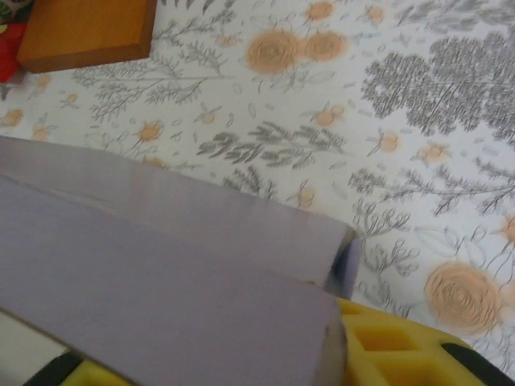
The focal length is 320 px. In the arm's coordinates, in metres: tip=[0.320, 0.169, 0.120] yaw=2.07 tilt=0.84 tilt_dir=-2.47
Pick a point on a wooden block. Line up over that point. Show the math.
Wooden block: pixel (72, 34)
Going straight down, the gripper lands at: (263, 312)
Error right in the image ≈ -0.183 m
Error up in the image ≈ 0.237 m
Image right, in the arm's axes = (cos(yaw), sin(yaw)) = (cos(2.07), sin(2.07)) = (-0.479, 0.878)
Image up, in the arm's axes = (-sin(yaw), cos(yaw)) = (-0.878, -0.479)
Move = error right × image right + error up × image up = -0.183 × (-0.479, 0.878) + 0.237 × (-0.878, -0.479) = (-0.120, -0.274) m
New position = tip + move = (0.320, 0.169) + (-0.120, -0.274) = (0.200, -0.105) m
Distance to move = √((-0.120)² + (-0.274)²) = 0.299 m
Lined up to begin with (within 0.02 m)? 0.299 ≥ 0.02, so no
